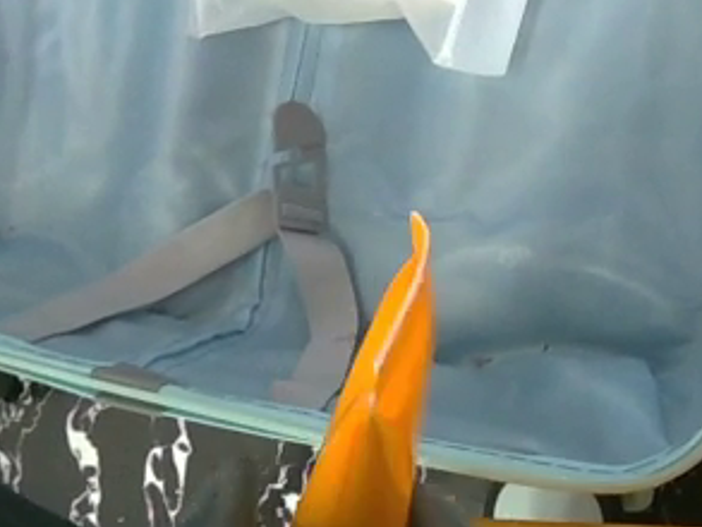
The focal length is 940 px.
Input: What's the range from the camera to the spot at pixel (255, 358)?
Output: About 0.399 m.
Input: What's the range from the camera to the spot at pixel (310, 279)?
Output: About 0.414 m.
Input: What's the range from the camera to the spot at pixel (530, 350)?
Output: About 0.388 m.
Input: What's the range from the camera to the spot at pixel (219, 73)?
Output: About 0.450 m.
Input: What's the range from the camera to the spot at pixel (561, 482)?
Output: About 0.287 m.
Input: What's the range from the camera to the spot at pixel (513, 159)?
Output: About 0.394 m.
